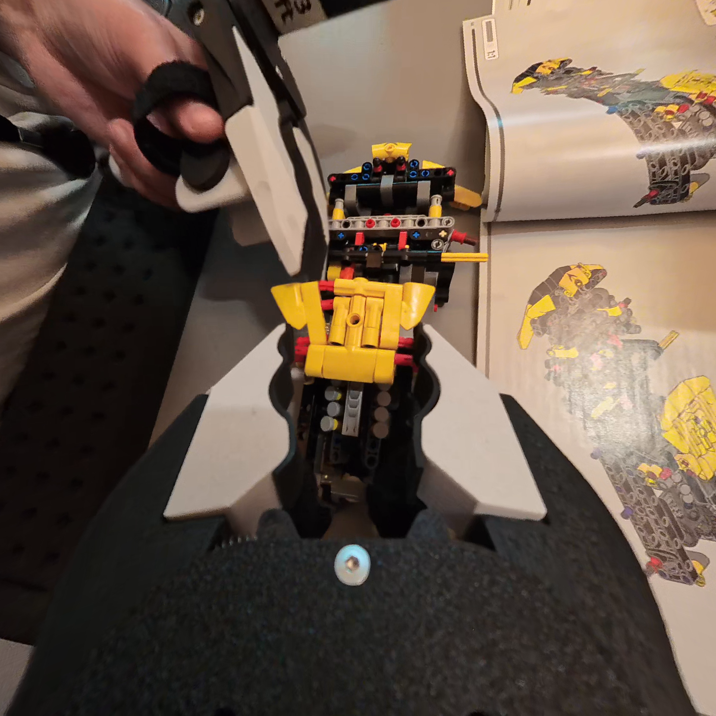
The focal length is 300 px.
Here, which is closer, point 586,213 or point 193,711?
point 193,711

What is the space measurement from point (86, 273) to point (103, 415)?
0.11 meters

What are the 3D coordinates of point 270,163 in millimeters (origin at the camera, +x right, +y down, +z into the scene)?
(-35, -79, 122)

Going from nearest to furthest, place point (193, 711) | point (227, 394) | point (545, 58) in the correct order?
point (193, 711)
point (227, 394)
point (545, 58)

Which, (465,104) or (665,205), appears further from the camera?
(465,104)

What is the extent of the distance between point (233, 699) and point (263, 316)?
0.21 m

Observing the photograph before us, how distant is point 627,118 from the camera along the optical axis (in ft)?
0.52

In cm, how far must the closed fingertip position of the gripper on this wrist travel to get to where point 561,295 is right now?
13.0

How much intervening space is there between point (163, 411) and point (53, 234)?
0.15 metres

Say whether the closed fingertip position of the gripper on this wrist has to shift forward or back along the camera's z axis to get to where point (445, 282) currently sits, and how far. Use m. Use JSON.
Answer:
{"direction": "forward", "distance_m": 0.028}

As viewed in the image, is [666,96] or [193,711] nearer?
[193,711]

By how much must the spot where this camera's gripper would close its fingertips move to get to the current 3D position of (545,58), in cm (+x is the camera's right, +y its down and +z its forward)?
(14.1, -20.9, 7.3)

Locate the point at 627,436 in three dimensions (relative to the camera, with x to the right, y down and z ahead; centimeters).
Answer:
(14.4, 4.2, 16.0)

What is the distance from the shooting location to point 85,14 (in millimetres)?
133

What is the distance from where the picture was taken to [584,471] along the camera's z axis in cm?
16.0

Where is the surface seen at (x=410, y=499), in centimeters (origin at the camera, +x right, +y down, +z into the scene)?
(2.7, 7.4, 15.7)

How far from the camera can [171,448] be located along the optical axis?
0.244ft

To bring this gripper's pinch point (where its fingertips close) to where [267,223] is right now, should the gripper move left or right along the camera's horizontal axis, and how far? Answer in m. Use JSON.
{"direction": "left", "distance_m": 0.037}

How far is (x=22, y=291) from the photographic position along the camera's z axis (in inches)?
8.14

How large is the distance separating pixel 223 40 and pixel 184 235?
15.1 cm

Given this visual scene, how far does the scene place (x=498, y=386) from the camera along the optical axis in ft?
0.58

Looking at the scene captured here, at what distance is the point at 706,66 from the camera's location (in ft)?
0.59

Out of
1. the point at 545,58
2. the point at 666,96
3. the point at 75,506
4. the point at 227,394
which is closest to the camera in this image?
the point at 227,394

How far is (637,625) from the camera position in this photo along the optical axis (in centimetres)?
4.6

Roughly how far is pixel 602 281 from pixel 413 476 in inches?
7.30

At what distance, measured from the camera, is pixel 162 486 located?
66 millimetres

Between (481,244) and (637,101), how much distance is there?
0.10m
